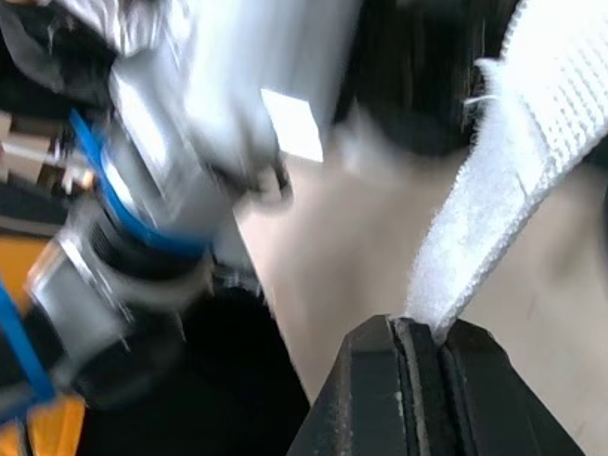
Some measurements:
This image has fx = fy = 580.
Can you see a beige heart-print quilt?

no

Which sits closer to the camera, the spot at pixel <72, 290> or the white woven strap at <538, 141>, in this frame? Reply in plain English. If something is missing from the image, reply none.

The nearer one is the white woven strap at <538, 141>.

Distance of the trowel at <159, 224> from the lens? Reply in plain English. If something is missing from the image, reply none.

none

